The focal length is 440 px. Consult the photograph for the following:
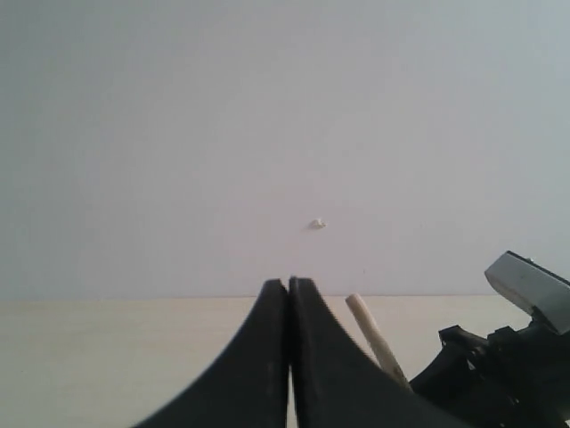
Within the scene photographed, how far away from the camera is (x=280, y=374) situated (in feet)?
0.245

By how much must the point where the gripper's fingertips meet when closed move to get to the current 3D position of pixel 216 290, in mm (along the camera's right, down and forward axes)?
(-113, 128, 611)

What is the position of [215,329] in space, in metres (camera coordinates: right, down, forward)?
(-0.097, 0.194, 0.631)

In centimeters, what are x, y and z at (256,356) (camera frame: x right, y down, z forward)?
(-0.5, 2.9, 7.9)

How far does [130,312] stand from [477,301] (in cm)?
57.0

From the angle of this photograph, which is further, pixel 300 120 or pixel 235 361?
pixel 300 120

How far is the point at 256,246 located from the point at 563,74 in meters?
0.552

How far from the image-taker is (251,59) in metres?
0.642

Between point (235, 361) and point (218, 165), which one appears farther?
point (218, 165)

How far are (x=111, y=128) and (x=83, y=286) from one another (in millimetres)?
261

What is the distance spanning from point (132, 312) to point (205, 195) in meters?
0.209

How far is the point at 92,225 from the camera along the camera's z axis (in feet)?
2.247

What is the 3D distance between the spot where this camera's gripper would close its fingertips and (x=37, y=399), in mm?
481

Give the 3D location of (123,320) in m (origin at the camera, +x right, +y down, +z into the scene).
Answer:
(-0.236, 0.186, 0.651)

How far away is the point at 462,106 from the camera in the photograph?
0.688m

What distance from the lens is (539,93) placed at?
0.693 metres

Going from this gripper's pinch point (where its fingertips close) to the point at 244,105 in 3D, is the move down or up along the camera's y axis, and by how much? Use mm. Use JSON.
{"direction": "up", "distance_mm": 165}

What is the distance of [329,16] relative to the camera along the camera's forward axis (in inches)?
25.03

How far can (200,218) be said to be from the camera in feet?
2.287

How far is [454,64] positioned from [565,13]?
18.2cm

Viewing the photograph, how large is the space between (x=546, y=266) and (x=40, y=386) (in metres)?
0.788

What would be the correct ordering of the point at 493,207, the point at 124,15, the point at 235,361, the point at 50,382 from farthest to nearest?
the point at 493,207 > the point at 124,15 > the point at 50,382 > the point at 235,361

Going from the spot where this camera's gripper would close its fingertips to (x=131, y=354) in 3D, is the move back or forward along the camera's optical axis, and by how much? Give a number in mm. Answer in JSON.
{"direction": "forward", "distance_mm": 447}

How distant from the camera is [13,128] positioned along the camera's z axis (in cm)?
63.8

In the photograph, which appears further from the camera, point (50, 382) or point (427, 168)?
point (427, 168)

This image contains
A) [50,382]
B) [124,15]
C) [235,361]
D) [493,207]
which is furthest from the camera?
[493,207]

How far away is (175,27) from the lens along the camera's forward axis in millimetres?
622
